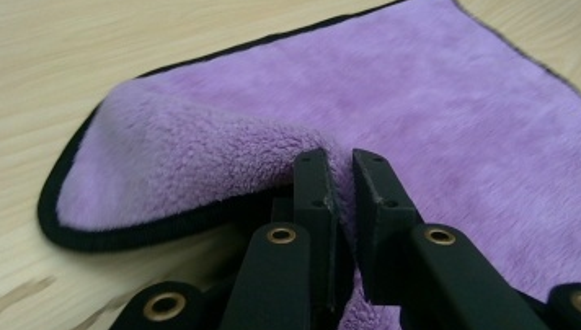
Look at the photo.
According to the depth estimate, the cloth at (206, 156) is 10 centimeters from the camera.
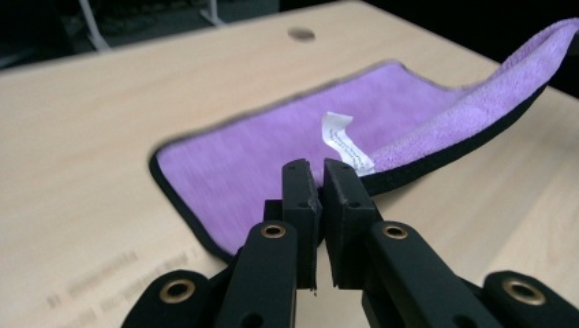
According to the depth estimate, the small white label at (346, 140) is 33 centimeters from the camera.
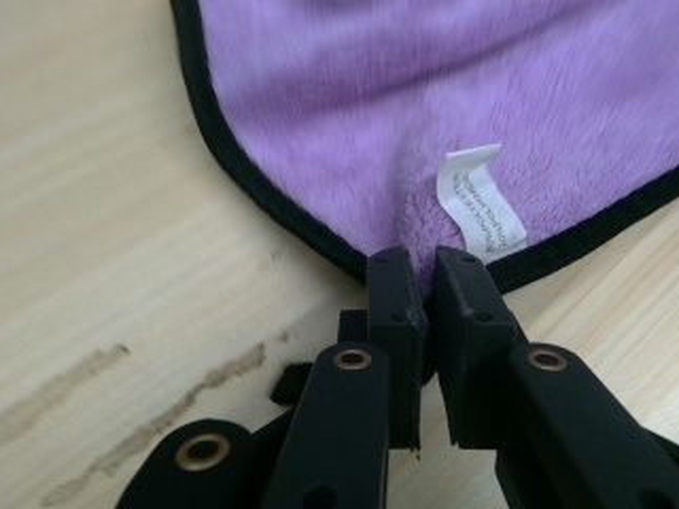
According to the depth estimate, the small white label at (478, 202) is 12 centimeters from the camera.
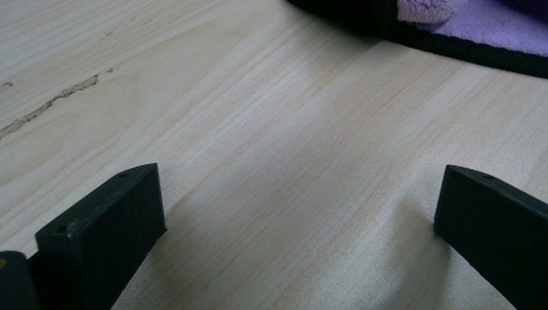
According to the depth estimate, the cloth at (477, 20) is 14 centimeters from the camera.
